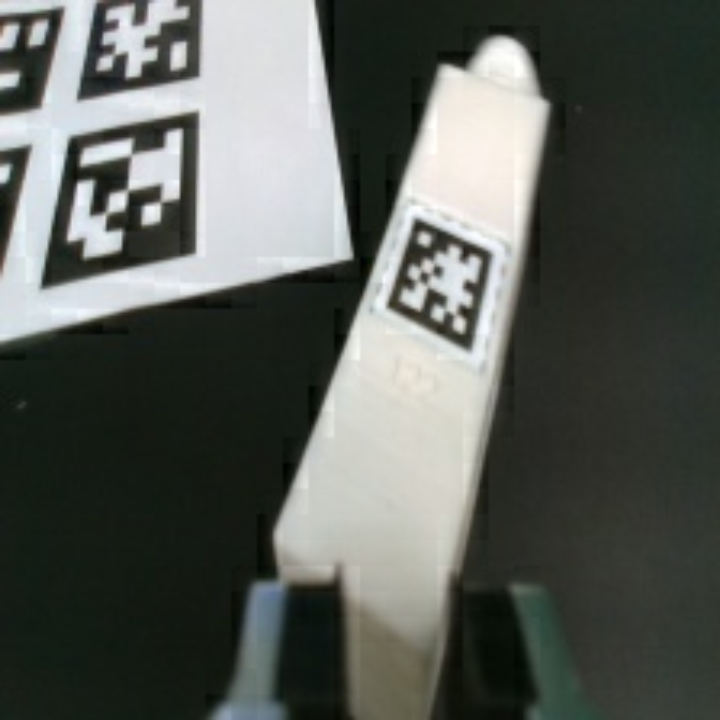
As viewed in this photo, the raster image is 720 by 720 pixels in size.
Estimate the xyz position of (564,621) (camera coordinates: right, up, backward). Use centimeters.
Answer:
(4.6, -3.5, -11.7)

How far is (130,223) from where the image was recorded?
0.570 feet

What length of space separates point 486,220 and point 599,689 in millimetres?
64

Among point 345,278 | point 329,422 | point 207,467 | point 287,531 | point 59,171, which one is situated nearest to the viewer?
point 287,531

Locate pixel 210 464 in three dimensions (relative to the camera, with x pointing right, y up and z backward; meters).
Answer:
(-0.041, -0.016, -0.135)

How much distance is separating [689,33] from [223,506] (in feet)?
0.731

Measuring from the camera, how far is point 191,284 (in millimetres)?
162

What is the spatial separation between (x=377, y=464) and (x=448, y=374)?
0.064ft

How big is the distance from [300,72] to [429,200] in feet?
0.359

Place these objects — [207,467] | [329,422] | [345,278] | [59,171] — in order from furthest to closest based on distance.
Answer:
[59,171] > [345,278] > [207,467] > [329,422]

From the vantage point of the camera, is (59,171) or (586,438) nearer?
(586,438)

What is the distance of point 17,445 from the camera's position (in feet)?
0.454

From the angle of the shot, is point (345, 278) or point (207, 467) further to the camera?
point (345, 278)

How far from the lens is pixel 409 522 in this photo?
0.307 ft

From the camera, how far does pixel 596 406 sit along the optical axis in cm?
14.1

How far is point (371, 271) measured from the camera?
16.4 cm

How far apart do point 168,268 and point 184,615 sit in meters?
0.071

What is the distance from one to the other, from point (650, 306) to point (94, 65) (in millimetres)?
218

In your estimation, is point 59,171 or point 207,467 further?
point 59,171

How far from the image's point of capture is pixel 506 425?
0.456 feet

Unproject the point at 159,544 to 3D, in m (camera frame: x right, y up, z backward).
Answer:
(-0.051, -0.027, -0.126)

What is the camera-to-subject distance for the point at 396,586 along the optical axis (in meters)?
0.083

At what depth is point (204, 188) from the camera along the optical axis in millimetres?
181
